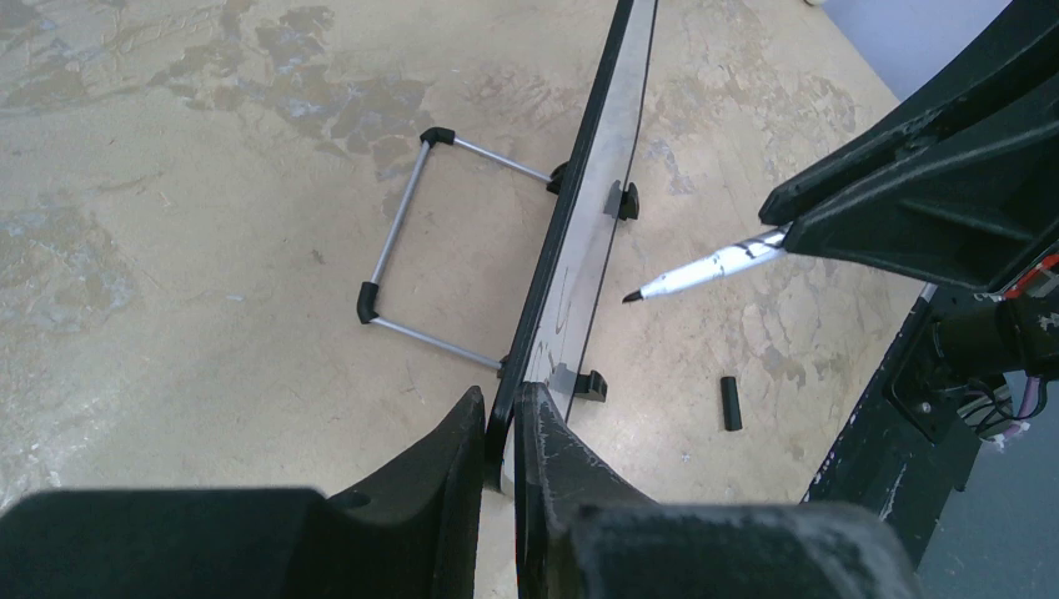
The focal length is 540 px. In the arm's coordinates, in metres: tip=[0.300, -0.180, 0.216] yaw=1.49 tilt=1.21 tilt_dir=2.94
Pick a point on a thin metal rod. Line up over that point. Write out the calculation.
Thin metal rod: at (402, 330)
Spot straight below the gripper: (416, 449)
Error right in the picture ≈ -0.015 m
Error up in the picture ≈ 0.073 m
Picture right, in the arm's axes = (cos(yaw), sin(yaw)) = (cos(1.49), sin(1.49)) = (0.081, 0.997)
Picture up, in the arm's axes = (-sin(yaw), cos(yaw)) = (-0.997, 0.081)
Move = error right × picture right + error up × picture up = -0.015 × (0.081, 0.997) + 0.073 × (-0.997, 0.081) = (-0.074, -0.009) m
New position = tip + move = (0.300, -0.180) + (-0.074, -0.009) = (0.226, -0.189) m
Length of the move = √((-0.074)² + (-0.009)²) = 0.075 m
Lined up already (within 0.02 m)? 0.075 ≥ 0.02, so no
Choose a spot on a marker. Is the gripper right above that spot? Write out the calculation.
Marker: at (759, 250)
Spot straight below the gripper: (416, 449)
Error right in the picture ≈ 0.080 m
Error up in the picture ≈ 0.050 m
Picture right, in the arm's axes = (cos(yaw), sin(yaw)) = (cos(1.49), sin(1.49)) = (0.081, 0.997)
Picture up, in the arm's axes = (-sin(yaw), cos(yaw)) = (-0.997, 0.081)
Move = error right × picture right + error up × picture up = 0.080 × (0.081, 0.997) + 0.050 × (-0.997, 0.081) = (-0.043, 0.084) m
New position = tip + move = (0.300, -0.180) + (-0.043, 0.084) = (0.257, -0.096) m
Length of the move = √((-0.043)² + 0.084²) = 0.094 m
Lined up (within 0.02 m)? 0.094 ≥ 0.02, so no
